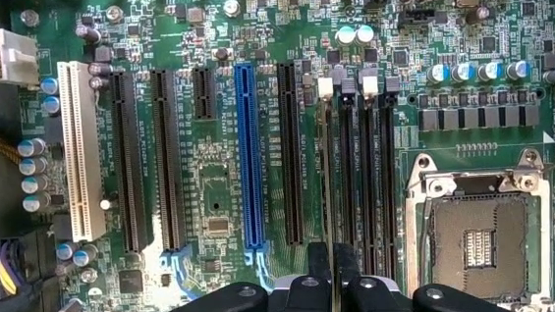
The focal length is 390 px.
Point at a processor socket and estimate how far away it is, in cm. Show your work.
Location: (476, 240)
Edges: (404, 239), (551, 233)
Size in pixels = sqrt((551 - 404)^2 + (239 - 233)^2) = 147 px
Actual size ≈ 7.9 cm
Depth = focal length * actual size / size in pixels = 390 * 7.9 / 147 = 21.0 cm
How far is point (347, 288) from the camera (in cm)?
11.5
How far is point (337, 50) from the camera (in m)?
0.195
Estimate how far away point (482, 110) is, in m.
0.194
